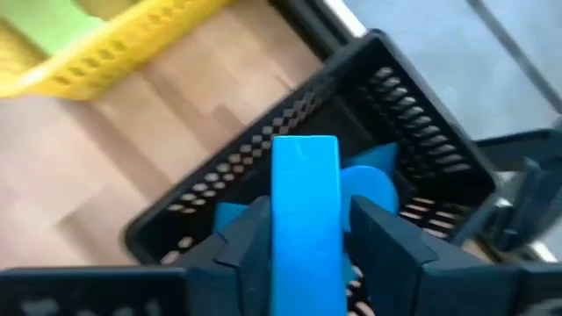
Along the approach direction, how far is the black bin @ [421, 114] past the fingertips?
About 5.9 centimeters.

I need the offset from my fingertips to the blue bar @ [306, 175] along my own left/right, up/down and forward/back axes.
0.4 centimeters to the left, 1.7 centimeters up, 0.8 centimeters back.

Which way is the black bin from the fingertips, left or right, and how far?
6.4 centimeters to the right.

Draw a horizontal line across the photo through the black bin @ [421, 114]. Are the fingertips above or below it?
Below.

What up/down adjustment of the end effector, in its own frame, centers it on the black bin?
2.4 centimeters up.

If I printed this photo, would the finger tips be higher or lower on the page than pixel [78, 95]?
Lower.

